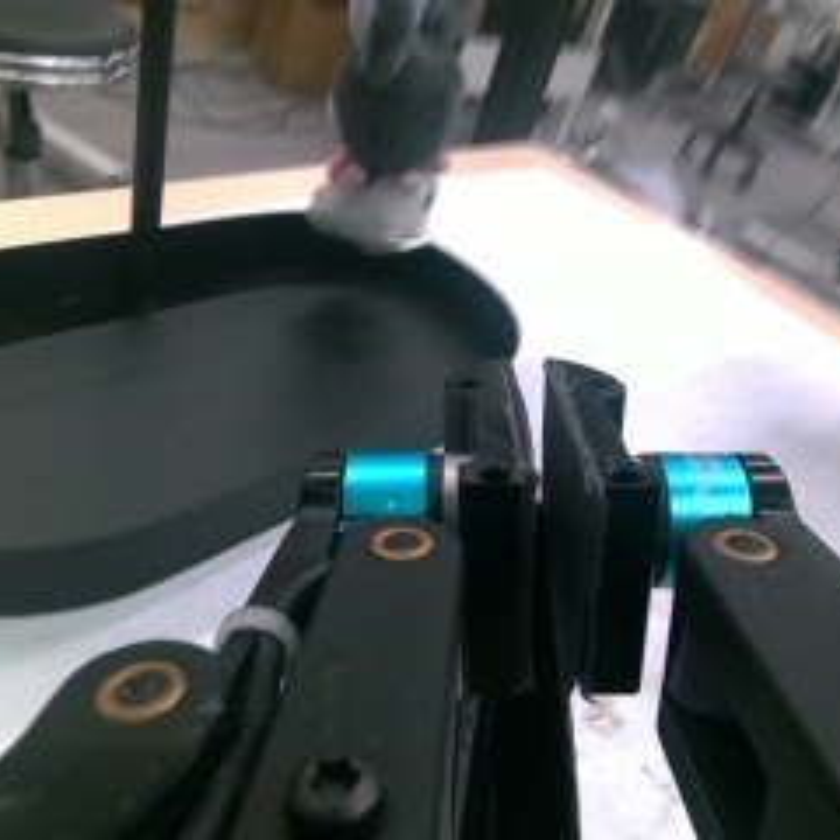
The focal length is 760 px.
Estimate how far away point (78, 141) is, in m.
1.69
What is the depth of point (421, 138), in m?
0.33
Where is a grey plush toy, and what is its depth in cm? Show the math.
Pixel: (400, 78)
Endpoints: (332, 109), (449, 131)
Size in pixels = sqrt((449 - 332)^2 + (131 - 109)^2) = 119 px
Real size ≈ 5.2 cm
Distance from the camera = focal length * real size / size in pixels = 760 * 5.2 / 119 = 33.2 cm
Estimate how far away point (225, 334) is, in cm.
34.7
